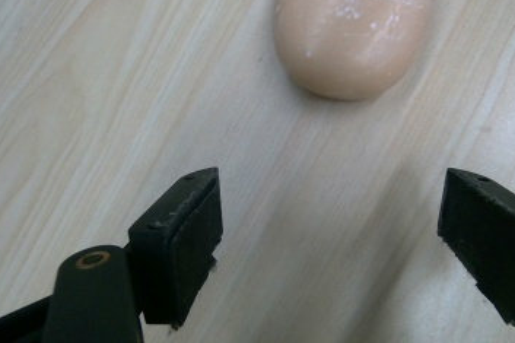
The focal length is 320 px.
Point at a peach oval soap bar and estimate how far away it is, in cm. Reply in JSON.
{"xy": [347, 34], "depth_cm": 10.7}
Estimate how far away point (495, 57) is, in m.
0.127
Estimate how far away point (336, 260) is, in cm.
12.5
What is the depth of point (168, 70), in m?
0.141
